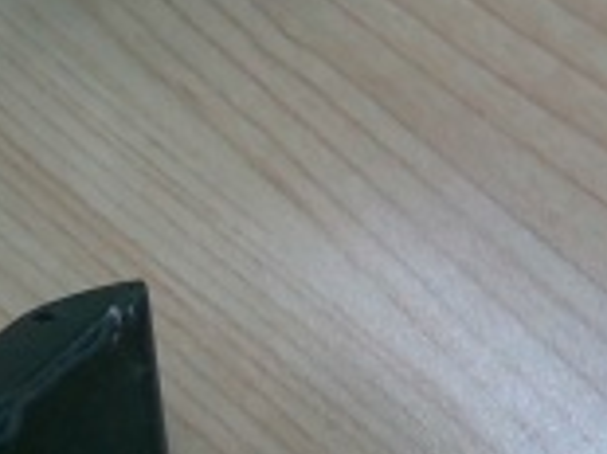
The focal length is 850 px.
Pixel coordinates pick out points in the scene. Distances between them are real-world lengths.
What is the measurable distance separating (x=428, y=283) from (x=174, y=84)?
0.177 ft

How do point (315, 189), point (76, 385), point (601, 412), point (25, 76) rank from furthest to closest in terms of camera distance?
point (25, 76) → point (315, 189) → point (601, 412) → point (76, 385)

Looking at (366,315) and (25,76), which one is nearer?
(366,315)

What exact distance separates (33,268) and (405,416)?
57 mm

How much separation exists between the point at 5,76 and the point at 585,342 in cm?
10.0

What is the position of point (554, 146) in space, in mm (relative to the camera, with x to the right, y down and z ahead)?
(37, -12, 123)

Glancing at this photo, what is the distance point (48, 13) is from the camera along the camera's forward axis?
0.506ft

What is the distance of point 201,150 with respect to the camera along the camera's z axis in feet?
0.442

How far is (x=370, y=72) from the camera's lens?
0.136 metres

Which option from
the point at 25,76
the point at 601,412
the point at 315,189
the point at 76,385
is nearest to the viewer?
the point at 76,385

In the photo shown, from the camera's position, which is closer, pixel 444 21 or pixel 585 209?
pixel 585 209

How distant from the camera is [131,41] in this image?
0.148m

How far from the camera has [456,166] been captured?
124 mm

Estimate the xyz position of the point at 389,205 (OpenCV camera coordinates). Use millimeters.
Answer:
(13, -3, 123)

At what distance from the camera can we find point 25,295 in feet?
0.419

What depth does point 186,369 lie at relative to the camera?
0.384 feet

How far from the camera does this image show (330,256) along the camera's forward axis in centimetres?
12.1

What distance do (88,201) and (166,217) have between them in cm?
1.2

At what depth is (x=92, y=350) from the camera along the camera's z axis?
7.9 cm

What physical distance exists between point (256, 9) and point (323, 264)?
5.0cm

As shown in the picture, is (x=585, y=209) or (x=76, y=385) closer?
(x=76, y=385)

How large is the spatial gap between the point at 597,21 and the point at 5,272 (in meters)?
0.097

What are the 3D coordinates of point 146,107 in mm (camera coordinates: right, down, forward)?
(-23, -18, 140)
